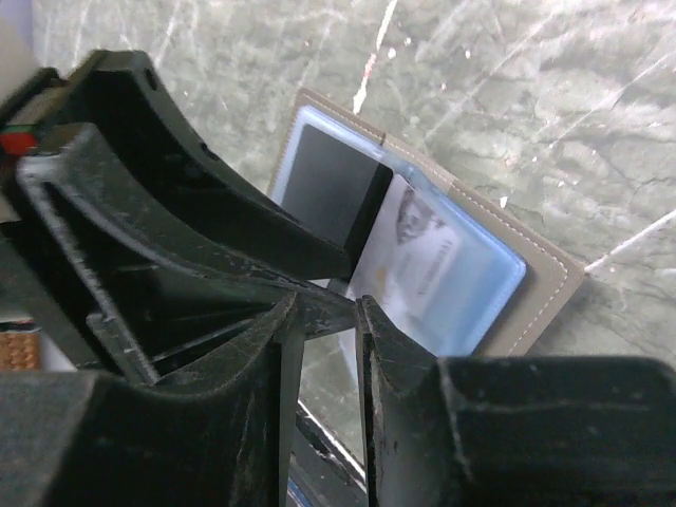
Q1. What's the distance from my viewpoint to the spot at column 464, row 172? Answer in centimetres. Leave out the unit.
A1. 16.7

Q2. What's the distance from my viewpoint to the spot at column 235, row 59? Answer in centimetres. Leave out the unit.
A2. 25.1

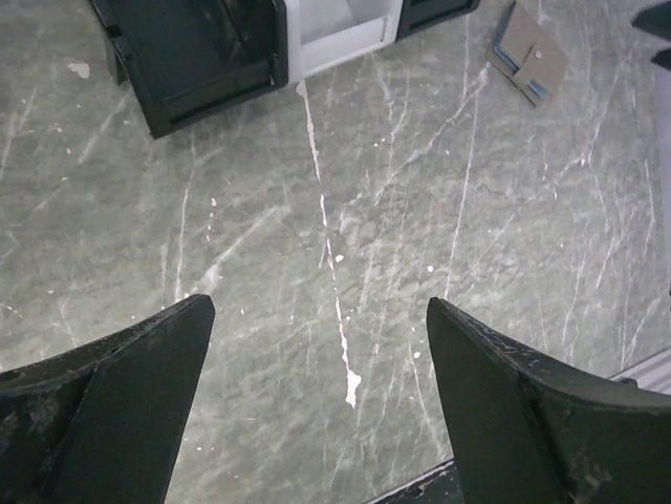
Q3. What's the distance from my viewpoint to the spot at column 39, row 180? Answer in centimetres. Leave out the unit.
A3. 29.6

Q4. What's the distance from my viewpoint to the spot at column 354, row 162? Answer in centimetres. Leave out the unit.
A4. 40.8

